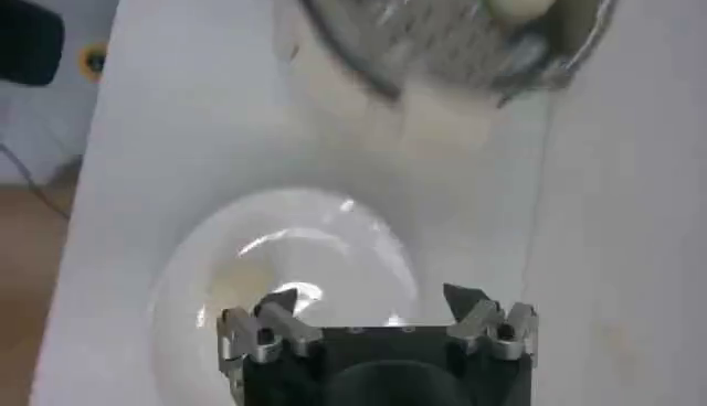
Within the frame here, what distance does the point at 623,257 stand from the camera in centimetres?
42.1

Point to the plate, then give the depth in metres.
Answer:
(193, 299), 0.388 metres

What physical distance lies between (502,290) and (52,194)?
0.95 meters

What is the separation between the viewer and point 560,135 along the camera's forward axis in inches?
21.42

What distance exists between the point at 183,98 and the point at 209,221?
0.459ft

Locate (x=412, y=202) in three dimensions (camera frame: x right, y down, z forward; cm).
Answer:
(7.6, -0.8, 48.5)

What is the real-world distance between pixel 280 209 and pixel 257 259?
0.208 ft

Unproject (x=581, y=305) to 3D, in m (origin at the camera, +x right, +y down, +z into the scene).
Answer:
(0.288, 0.124, 0.456)

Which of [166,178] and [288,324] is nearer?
[288,324]

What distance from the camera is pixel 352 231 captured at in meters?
0.44

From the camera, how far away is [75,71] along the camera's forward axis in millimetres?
790

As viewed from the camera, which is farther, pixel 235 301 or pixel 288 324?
pixel 235 301

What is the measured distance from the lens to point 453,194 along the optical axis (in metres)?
0.51

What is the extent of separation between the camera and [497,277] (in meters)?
0.53

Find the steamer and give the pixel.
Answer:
(442,50)

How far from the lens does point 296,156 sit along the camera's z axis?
43.5 cm

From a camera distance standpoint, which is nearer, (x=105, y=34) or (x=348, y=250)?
(x=348, y=250)

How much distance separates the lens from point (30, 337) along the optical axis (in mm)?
850

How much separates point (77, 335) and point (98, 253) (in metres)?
0.09
